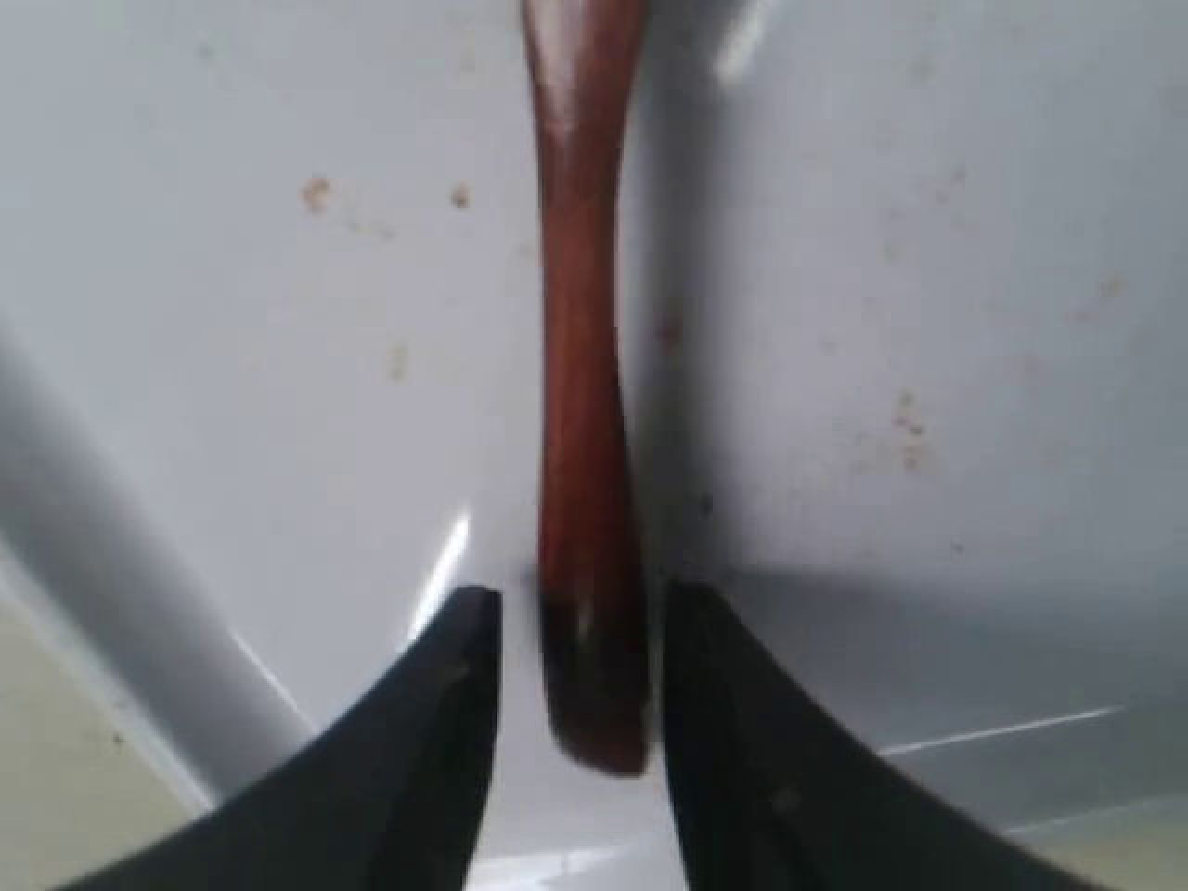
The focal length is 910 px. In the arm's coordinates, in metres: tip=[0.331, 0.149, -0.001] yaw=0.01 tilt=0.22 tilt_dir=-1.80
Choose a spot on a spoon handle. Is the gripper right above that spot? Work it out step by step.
Spoon handle: pixel (583, 41)
Spot straight below the gripper: (587, 650)
Error right in the image ≈ -0.003 m
Error up in the image ≈ 0.074 m
Image right, in the arm's axes = (cos(yaw), sin(yaw)) = (cos(0.01), sin(0.01)) = (1.000, 0.010)
Image up, in the arm's axes = (-sin(yaw), cos(yaw)) = (-0.010, 1.000)
Move = error right × image right + error up × image up = -0.003 × (1.000, 0.010) + 0.074 × (-0.010, 1.000) = (-0.004, 0.074) m
New position = tip + move = (0.331, 0.149) + (-0.004, 0.074) = (0.327, 0.223) m
Distance to move = √((-0.004)² + 0.074²) = 0.074 m
Lined up (within 0.02 m)? 0.074 ≥ 0.02, so no
